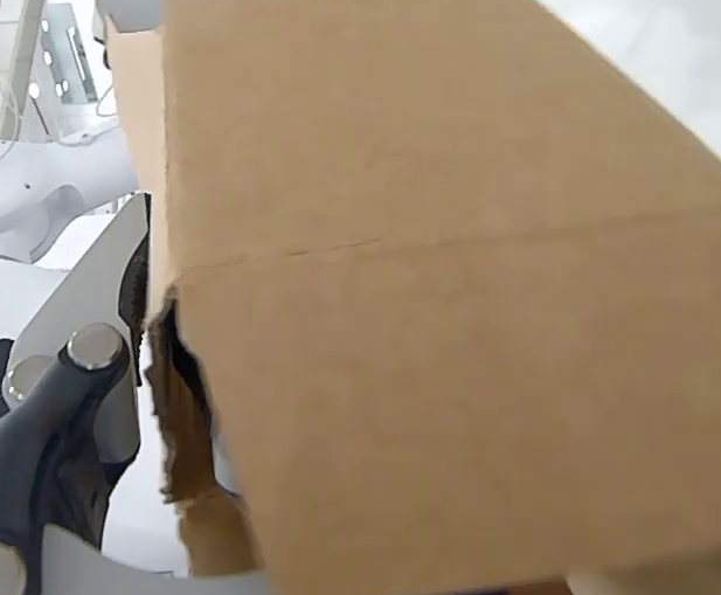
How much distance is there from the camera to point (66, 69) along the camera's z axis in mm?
5383

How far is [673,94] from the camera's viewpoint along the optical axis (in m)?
0.390

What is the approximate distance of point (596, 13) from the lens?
1.454ft

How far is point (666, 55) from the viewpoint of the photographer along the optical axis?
38.9 cm

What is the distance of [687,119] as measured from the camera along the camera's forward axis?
1.261ft

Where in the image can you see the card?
[480,312]

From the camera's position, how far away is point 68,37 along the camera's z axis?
207.58 inches

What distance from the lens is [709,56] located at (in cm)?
35.9
